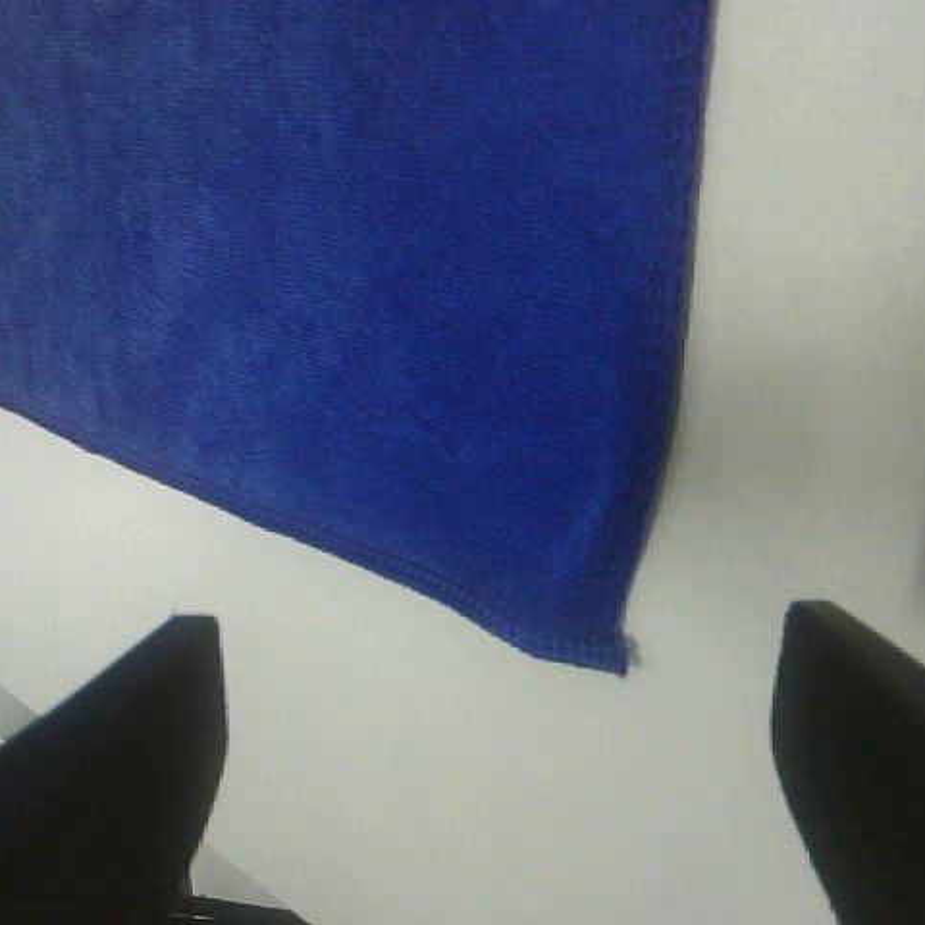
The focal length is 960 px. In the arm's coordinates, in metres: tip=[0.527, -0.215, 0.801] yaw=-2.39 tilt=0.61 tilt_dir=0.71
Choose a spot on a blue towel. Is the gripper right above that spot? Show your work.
Blue towel: at (334, 264)
Where the gripper would land: (631, 561)
Gap right in the picture ≈ -0.058 m
Gap up in the picture ≈ 0.040 m
Picture right, in the arm's axes = (cos(yaw), sin(yaw)) = (cos(-2.39), sin(-2.39)) = (-0.731, -0.683)
Picture up, in the arm's axes = (-sin(yaw), cos(yaw)) = (0.683, -0.731)
Move = gap right × picture right + gap up × picture up = -0.058 × (-0.731, -0.683) + 0.040 × (0.683, -0.731) = (0.070, 0.010) m
New position = tip + move = (0.527, -0.215) + (0.070, 0.010) = (0.597, -0.205) m
Distance to move = √(0.070² + 0.010²) = 0.071 m
Lined up (within 0.02 m)? 0.071 ≥ 0.02, so no
